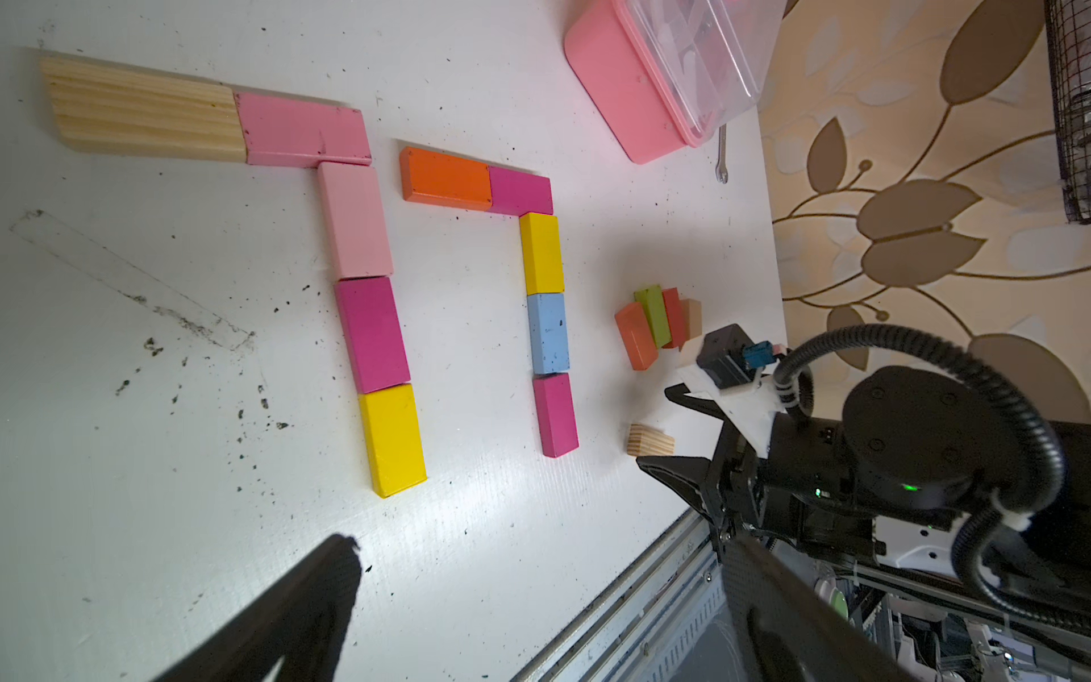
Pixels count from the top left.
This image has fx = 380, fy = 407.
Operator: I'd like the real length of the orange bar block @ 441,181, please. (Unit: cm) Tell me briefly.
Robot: Somewhere around 6.1 centimetres.
